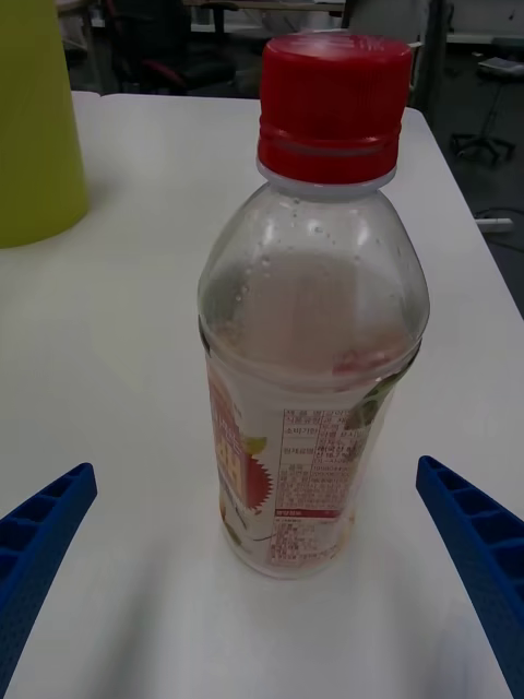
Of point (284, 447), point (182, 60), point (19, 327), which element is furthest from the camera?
point (182, 60)

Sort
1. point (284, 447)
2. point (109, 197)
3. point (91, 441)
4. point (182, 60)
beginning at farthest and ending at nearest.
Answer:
point (182, 60)
point (109, 197)
point (91, 441)
point (284, 447)

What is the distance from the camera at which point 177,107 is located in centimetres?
76.1

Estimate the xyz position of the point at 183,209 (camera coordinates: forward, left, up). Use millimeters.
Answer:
(486, 87, 162)

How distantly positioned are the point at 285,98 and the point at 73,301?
0.325 metres

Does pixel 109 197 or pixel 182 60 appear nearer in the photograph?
pixel 109 197

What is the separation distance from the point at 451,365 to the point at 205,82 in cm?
269.0

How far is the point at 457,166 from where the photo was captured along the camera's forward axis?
8.850 ft

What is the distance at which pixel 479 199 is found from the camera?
94.05 inches

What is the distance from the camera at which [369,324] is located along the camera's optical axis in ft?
0.350

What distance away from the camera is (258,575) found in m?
0.213

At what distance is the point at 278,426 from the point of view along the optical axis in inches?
4.92

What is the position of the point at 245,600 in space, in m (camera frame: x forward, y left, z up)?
(0.204, 0.007, -0.119)

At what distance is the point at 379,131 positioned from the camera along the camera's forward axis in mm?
85

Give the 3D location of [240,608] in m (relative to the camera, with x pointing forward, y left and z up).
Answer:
(0.202, 0.009, -0.122)

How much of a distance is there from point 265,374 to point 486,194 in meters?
2.790

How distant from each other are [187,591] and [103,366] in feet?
0.551

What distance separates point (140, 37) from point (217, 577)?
292.8 cm

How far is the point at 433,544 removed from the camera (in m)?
0.225

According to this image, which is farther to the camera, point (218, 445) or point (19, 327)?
point (19, 327)

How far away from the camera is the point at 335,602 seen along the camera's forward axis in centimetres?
20.4

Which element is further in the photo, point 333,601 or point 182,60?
point 182,60

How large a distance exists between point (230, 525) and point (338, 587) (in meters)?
0.063
